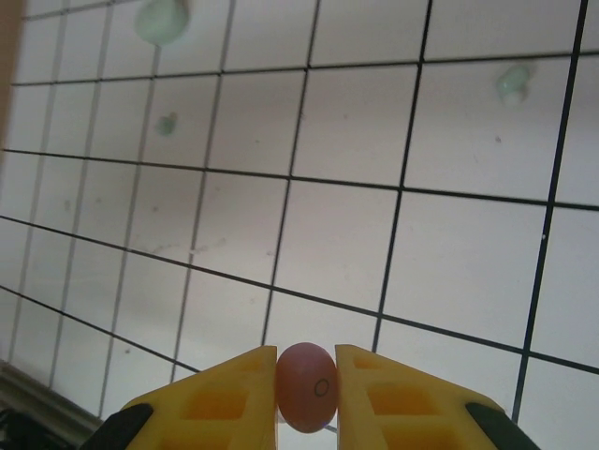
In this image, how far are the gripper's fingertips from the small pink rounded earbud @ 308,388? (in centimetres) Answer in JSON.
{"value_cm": 1.2}
